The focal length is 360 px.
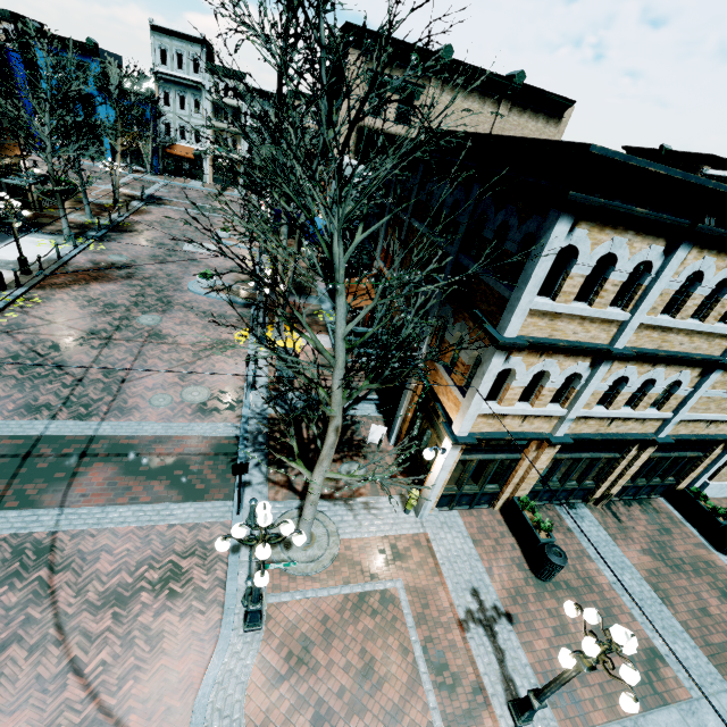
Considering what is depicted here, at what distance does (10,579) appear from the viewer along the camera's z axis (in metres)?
7.55

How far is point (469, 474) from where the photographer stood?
10539 millimetres

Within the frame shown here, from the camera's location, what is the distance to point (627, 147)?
45.2 meters

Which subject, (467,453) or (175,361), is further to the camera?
(175,361)

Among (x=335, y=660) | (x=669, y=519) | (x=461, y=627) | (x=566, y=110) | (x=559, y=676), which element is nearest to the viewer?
(x=559, y=676)

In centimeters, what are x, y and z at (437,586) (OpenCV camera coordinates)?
(189, 567, 923)

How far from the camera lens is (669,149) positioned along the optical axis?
4112cm

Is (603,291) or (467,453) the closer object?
(603,291)

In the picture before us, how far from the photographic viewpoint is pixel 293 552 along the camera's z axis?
360 inches

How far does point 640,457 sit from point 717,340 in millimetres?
4174

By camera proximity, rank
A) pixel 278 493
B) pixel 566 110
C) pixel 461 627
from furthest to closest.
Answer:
pixel 566 110
pixel 278 493
pixel 461 627

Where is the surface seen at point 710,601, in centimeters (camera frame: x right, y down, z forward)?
(1010, 693, 1058)

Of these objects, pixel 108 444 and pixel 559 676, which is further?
pixel 108 444

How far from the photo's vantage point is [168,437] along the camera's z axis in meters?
11.5

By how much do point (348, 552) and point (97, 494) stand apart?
6702 mm

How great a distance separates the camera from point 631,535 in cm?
1204

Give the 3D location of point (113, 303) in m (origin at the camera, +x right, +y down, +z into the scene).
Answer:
(-12.00, -2.86, 17.42)

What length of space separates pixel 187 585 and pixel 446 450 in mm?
6790

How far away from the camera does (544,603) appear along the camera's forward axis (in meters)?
9.46

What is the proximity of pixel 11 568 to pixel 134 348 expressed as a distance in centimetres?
898

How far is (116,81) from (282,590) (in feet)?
116

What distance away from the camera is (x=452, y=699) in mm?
7383

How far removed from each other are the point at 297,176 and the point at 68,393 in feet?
37.6
